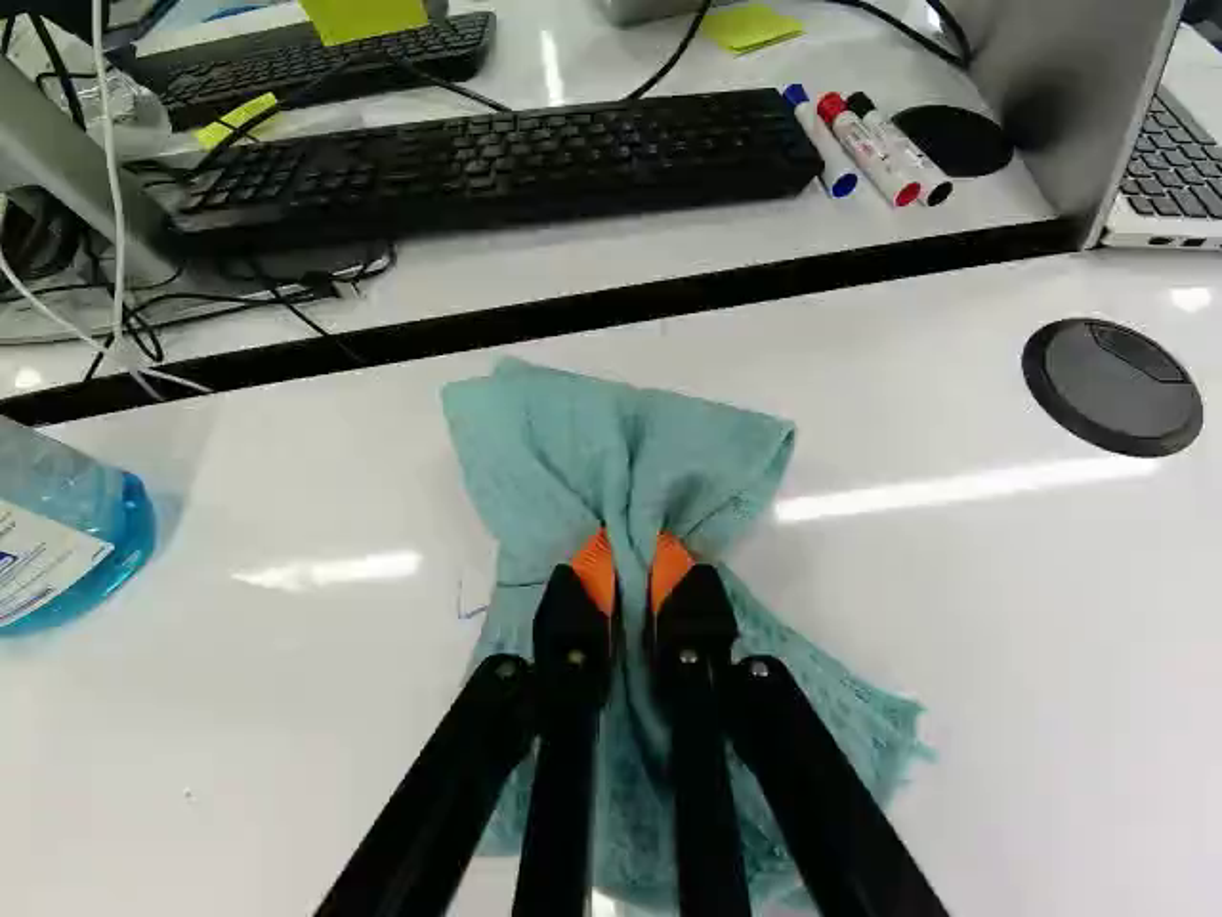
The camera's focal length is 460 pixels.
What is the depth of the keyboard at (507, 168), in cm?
31.1
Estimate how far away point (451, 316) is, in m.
0.286
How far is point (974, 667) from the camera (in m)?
0.184
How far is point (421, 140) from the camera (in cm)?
32.3
